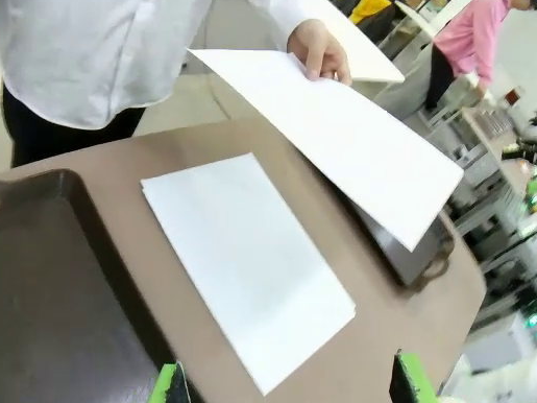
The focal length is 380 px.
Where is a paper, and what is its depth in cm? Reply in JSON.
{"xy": [277, 302], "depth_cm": 50.2}
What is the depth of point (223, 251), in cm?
49.2
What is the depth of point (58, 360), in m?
0.317
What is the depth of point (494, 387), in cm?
72.0
